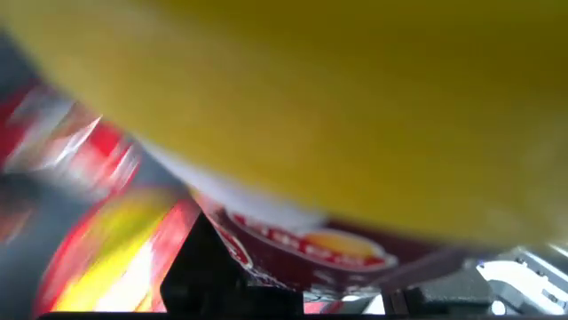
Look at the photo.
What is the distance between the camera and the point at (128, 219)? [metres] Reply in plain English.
The point at (128, 219) lies at roughly 0.200 metres from the camera.
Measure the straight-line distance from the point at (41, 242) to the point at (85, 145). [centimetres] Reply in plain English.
A straight line from the point at (41, 242) to the point at (85, 145) would be 12.4 centimetres long.
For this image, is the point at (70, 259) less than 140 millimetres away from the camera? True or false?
False.
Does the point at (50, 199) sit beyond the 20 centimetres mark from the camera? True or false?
True.
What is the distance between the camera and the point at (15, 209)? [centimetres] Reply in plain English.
The z-distance from the camera to the point at (15, 209) is 30.2 centimetres.
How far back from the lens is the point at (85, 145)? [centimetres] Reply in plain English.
From the viewpoint of this photo, the point at (85, 145) is 26.2 centimetres away.
